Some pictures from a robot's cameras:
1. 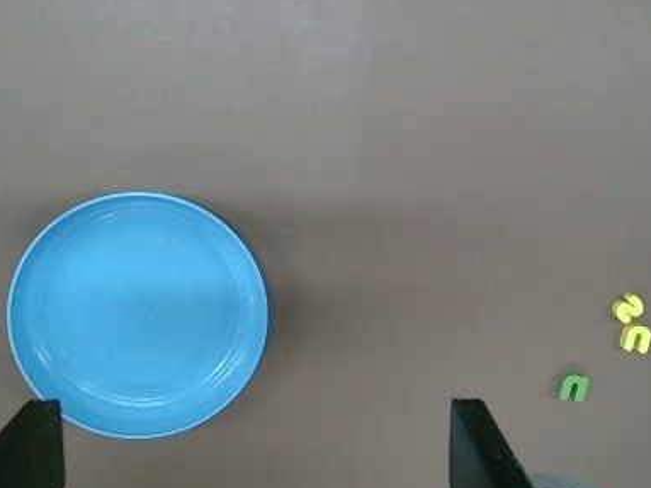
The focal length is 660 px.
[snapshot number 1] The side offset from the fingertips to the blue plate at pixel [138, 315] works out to 12.0 centimeters to the left.
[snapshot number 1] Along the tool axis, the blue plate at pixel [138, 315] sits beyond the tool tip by 35.8 centimeters.
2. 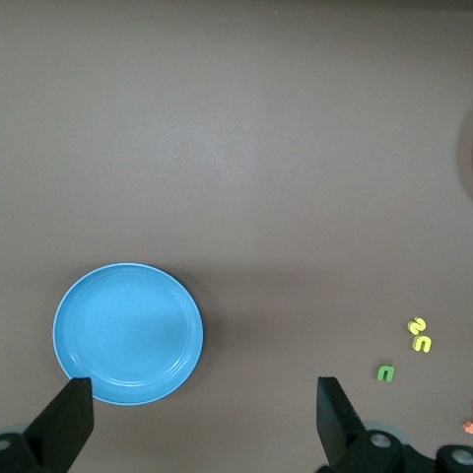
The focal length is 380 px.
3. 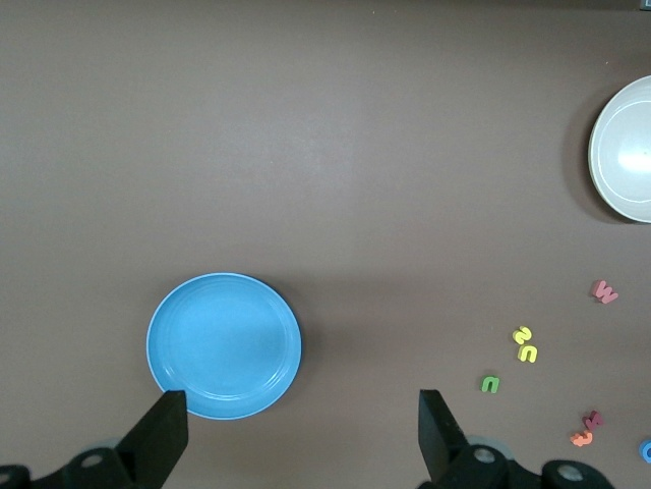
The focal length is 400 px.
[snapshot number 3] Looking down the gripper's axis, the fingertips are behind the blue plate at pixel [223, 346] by 36.0 centimeters.
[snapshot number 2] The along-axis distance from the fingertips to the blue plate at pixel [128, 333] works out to 36.0 centimeters.
